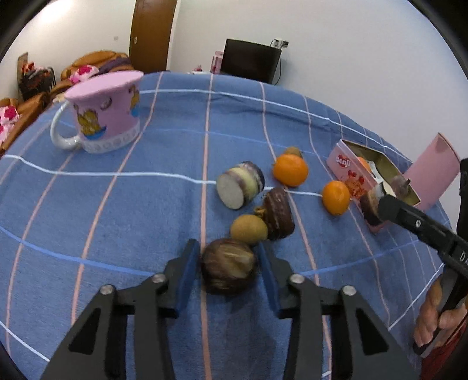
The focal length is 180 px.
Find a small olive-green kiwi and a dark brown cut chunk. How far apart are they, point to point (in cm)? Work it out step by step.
Small olive-green kiwi: pixel (249, 233), depth ≈ 12.0 cm
Dark brown cut chunk: pixel (277, 213), depth ≈ 12.3 cm
Difference across the image ≈ 2.4 cm
Depth difference = 12.3 - 12.0 = 0.3 cm
Distance = √(difference across the image² + depth difference²) = √(2.4² + 0.3²) = 2.4 cm
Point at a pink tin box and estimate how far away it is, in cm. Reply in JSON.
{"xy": [351, 175], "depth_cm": 21.1}
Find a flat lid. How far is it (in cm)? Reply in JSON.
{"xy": [105, 84], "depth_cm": 12.5}
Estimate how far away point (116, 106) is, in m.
0.14
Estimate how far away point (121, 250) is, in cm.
10.5
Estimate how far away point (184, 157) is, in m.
0.18
